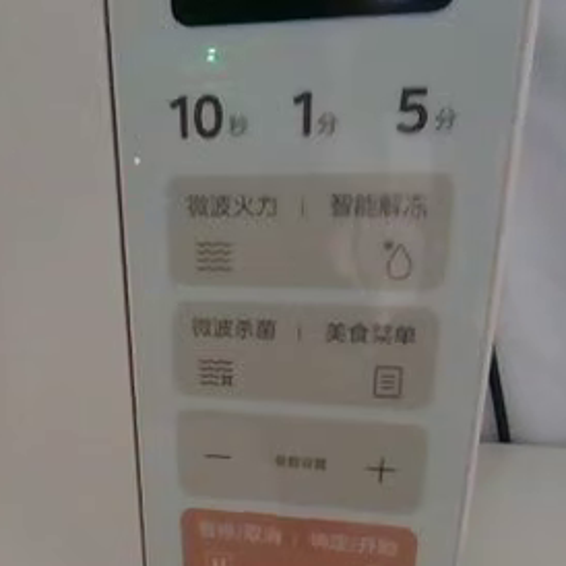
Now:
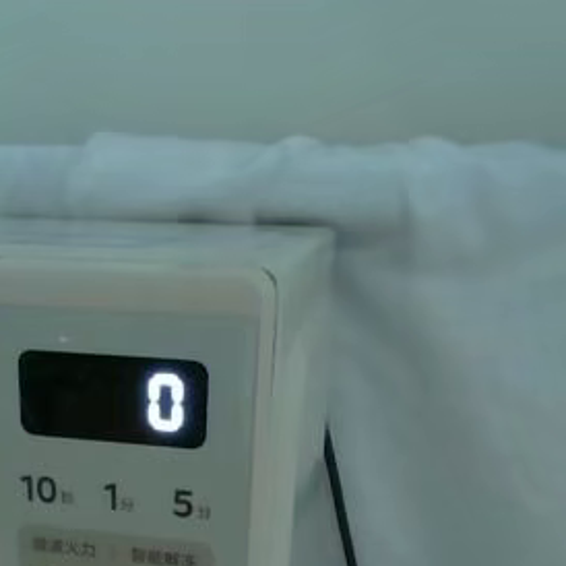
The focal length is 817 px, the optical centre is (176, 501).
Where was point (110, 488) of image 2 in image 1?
[302, 100]
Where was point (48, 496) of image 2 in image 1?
[210, 128]
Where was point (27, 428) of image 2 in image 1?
[181, 17]
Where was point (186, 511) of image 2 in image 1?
[418, 122]
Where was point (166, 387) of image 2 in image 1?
out of view
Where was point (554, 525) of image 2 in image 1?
out of view
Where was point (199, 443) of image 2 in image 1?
[443, 3]
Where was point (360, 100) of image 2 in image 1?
out of view
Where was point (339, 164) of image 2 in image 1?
out of view
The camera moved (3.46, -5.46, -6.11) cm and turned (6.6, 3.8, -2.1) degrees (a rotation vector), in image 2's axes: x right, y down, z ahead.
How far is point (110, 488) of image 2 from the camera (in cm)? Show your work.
In image 1: (302, 100)
Lens distortion: small
Without the rotation = (302, 100) rotated by (-6.6, -3.8, 2.1) degrees = (254, 217)
Disparity in y = 217 − 488 = -271 px
Pixels from centre = 217 − 501 = -284 px
Depth = (focal length × move down − pixels from centre × move ahead) ÷ disparity = (817 × (-5.46) − (-284) × (-6.11)) ÷ (-271) = (-4460.82 − 1735.24) ÷ (-271) = -6196.06 ÷ (-271) = 22.9 cm
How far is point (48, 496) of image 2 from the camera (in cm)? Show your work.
In image 1: (210, 128)
Lens distortion: small
Without the rotation = (210, 128) rotated by (-6.6, -3.8, 2.1) degrees = (167, 237)
Disparity in y = 237 − 496 = -259 px
Pixels from centre = 237 − 501 = -264 px
Depth = (focal length × move down − pixels from centre × move ahead) ÷ disparity = (817 × (-5.46) − (-264) × (-6.11)) ÷ (-259) = (-4460.82 − 1613.04) ÷ (-259) = -6073.86 ÷ (-259) = 23.5 cm
